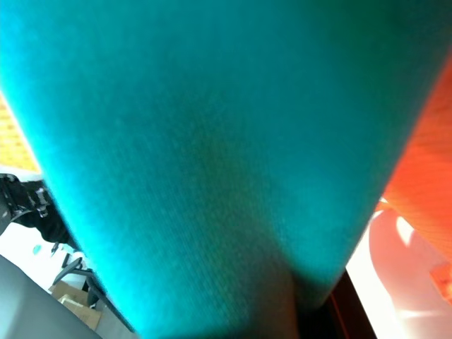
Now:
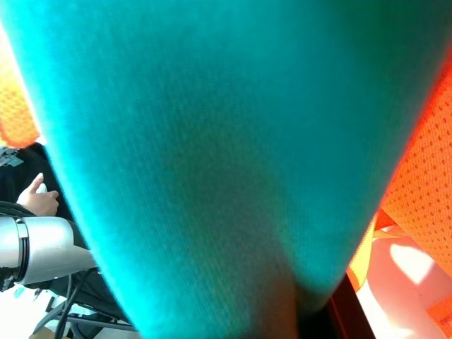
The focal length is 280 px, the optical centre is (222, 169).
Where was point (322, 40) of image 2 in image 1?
out of view
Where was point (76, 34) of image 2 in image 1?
out of view
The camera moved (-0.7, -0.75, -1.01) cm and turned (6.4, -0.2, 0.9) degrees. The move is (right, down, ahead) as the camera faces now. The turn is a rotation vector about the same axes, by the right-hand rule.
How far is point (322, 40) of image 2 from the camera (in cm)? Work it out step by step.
Same point in image 1: out of view, so can't triangulate
Estimated depth ≈ 5.2 cm
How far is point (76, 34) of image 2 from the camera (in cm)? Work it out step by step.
Same point in image 1: out of view, so can't triangulate
Estimated depth ≈ 4.9 cm
